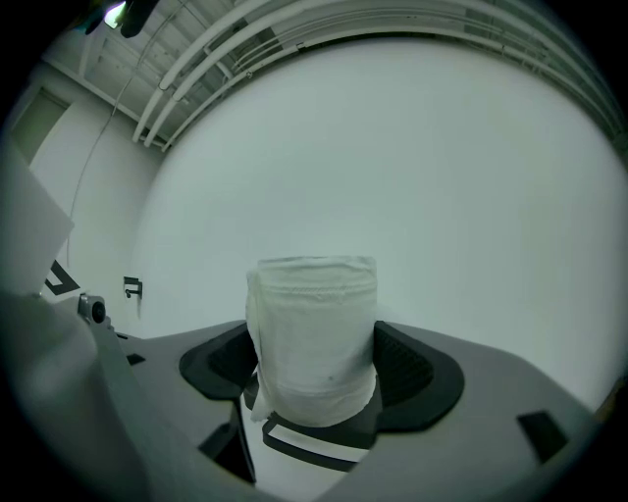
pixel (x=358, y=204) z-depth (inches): 7.6
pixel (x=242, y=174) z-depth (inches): 12.2
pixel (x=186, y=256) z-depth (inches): 13.1
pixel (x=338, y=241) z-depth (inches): 7.6
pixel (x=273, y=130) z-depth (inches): 12.4
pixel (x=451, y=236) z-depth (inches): 5.5
